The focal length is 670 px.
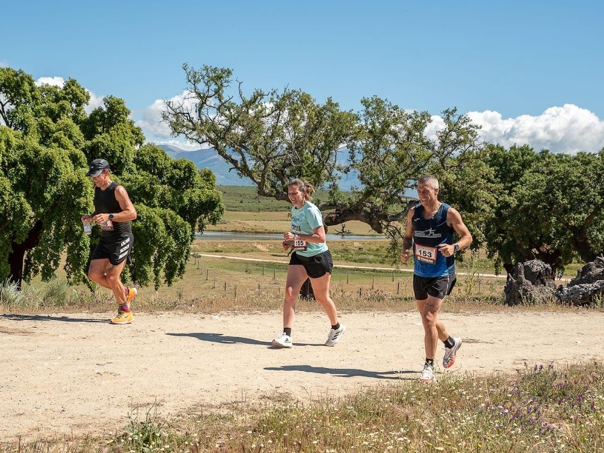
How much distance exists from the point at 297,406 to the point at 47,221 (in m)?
17.3

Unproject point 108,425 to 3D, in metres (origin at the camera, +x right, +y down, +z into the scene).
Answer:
(-1.62, 1.67, 5.53)

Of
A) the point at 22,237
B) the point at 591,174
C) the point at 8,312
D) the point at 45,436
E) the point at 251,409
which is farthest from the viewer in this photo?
the point at 591,174

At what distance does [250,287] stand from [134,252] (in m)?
21.7

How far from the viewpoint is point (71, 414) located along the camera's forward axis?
5.80 metres

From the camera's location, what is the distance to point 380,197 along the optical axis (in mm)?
24640

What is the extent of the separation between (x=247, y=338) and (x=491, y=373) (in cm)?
361

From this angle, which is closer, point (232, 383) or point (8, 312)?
point (232, 383)

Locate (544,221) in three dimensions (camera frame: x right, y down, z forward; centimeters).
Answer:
(1232, -26, 3403)

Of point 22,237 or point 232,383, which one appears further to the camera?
point 22,237

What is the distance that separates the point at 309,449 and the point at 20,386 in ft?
10.7

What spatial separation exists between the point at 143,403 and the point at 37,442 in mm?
1427

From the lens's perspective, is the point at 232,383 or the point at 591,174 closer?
the point at 232,383

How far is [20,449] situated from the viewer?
453 centimetres

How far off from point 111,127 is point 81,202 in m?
5.26

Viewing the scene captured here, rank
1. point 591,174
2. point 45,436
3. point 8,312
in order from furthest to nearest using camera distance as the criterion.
point 591,174 > point 8,312 > point 45,436

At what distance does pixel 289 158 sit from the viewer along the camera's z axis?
24.6 meters

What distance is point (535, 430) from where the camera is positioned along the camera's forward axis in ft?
18.6

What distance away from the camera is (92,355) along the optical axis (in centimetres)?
811

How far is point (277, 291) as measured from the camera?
64.5 ft

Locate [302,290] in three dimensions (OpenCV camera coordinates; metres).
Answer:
(0.01, 2.47, 25.55)

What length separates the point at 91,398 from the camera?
248 inches

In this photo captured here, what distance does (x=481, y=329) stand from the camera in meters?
11.9
